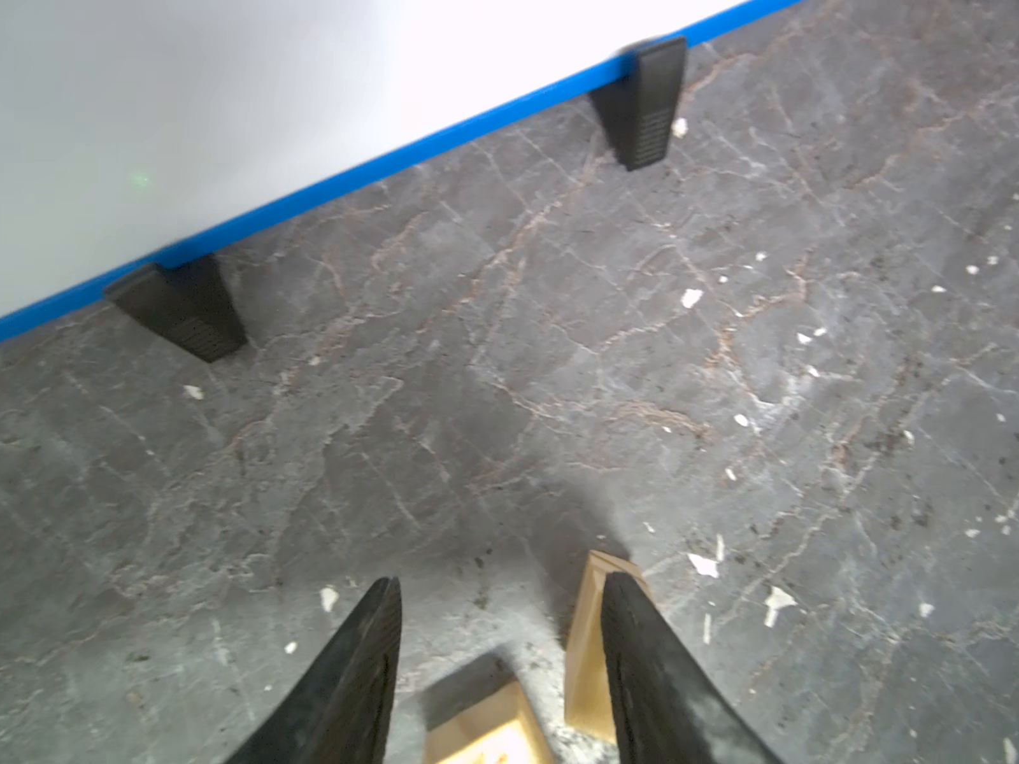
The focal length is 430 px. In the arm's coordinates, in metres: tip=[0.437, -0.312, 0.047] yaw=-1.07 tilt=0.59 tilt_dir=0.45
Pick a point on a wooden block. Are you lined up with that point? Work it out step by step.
Wooden block: pixel (492, 733)
Where the gripper would land: (498, 561)
Error right in the picture ≈ -0.002 m
Error up in the picture ≈ -0.037 m
Picture right, in the arm's axes = (cos(yaw), sin(yaw)) = (cos(-1.07), sin(-1.07)) = (0.480, -0.877)
Picture up, in the arm's axes = (-sin(yaw), cos(yaw)) = (0.877, 0.480)
Move = error right × picture right + error up × picture up = -0.002 × (0.480, -0.877) + (-0.037) × (0.877, 0.480) = (-0.033, -0.016) m
Goal = tip + move = (0.437, -0.312) + (-0.033, -0.016) = (0.404, -0.328) m
Length of the move = √((-0.033)² + (-0.016)²) = 0.037 m
Lined up (within 0.02 m)? 0.037 ≥ 0.02, so no
